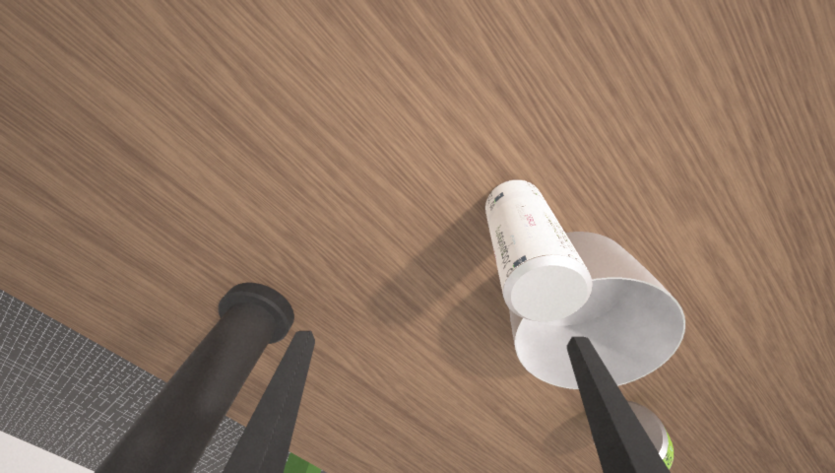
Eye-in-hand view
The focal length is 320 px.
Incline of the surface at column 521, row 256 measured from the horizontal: 90 degrees
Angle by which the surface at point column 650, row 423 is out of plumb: 0 degrees
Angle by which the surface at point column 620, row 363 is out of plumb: 2 degrees
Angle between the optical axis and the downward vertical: 31 degrees
